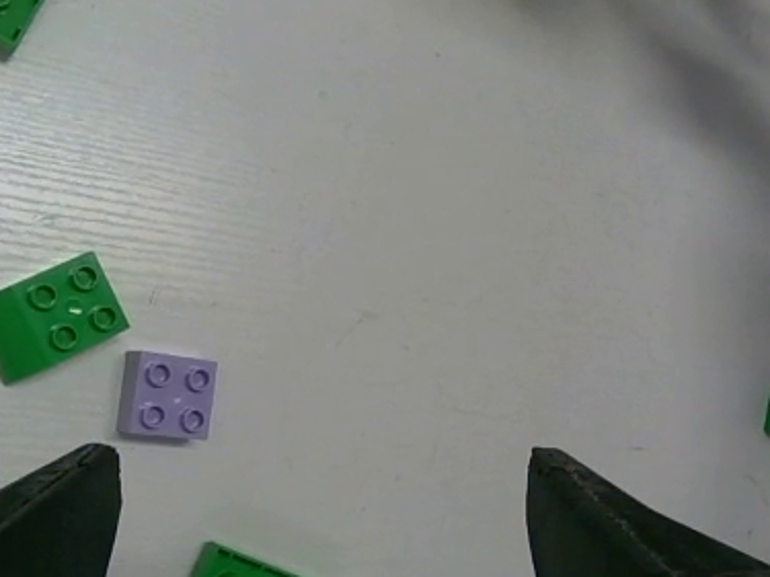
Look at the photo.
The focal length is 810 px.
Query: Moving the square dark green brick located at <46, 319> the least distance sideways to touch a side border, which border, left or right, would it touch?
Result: left
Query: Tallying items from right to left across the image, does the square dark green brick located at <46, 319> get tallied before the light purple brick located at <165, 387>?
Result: no
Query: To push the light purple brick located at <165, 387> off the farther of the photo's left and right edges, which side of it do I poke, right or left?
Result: left
